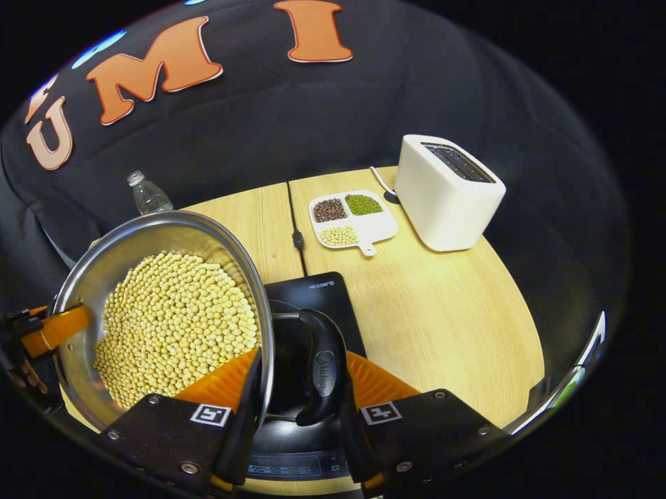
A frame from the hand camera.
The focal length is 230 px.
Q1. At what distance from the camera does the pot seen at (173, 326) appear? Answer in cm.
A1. Maybe 15.3 centimeters.

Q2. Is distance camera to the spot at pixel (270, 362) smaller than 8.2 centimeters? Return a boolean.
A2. false

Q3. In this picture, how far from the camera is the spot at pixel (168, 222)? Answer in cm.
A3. About 17.2 centimeters from the camera.

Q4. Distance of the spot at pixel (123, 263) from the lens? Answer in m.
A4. The camera is 0.167 meters from the spot at pixel (123, 263).

